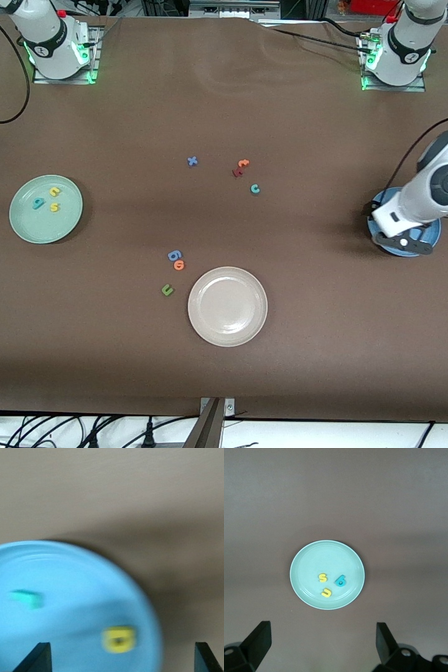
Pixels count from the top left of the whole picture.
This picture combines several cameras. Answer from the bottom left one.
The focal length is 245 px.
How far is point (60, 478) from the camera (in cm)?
20.2
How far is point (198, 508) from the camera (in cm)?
20.4
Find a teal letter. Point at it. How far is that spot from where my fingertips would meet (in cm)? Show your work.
Where the fingertips would meet: at (123, 647), depth ≈ 16.4 cm
Teal letter: at (28, 598), depth ≈ 22.3 cm
Ahead = object depth - fingertip depth = 22.3 - 16.4 = 5.9 cm
Right of the fingertips ≈ -9.2 cm
Down from the fingertips ≈ -2.3 cm
Distance = √(ahead² + right² + down²) = √(5.9² + (-9.2)² + (-2.3)²) = 11.2 cm
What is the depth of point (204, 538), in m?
0.210
